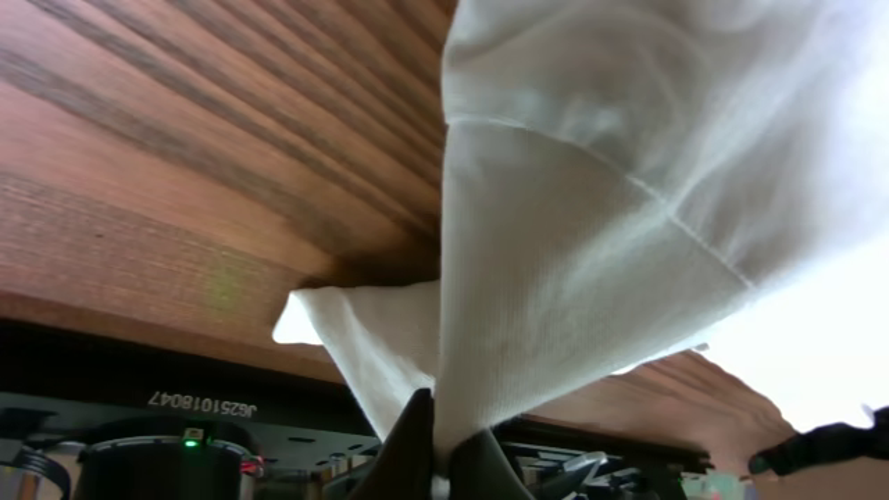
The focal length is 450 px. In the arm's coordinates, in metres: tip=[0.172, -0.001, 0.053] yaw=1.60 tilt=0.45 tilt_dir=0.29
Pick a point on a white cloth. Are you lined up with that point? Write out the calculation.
White cloth: at (668, 179)
Spot straight below the gripper: (415, 187)
Gap right in the image ≈ 0.080 m
Gap up in the image ≈ -0.001 m
Image right, in the arm's axes = (cos(yaw), sin(yaw)) = (cos(1.60), sin(1.60)) = (-0.029, 1.000)
Image up, in the arm's axes = (-sin(yaw), cos(yaw)) = (-1.000, -0.029)
Move = gap right × image right + gap up × image up = 0.080 × (-0.029, 1.000) + (-0.001) × (-1.000, -0.029) = (-0.001, 0.080) m
New position = tip + move = (0.172, -0.001) + (-0.001, 0.080) = (0.171, 0.079) m
Distance to move = √((-0.001)² + 0.080²) = 0.080 m
Lined up (within 0.02 m)? 0.080 ≥ 0.02, so no
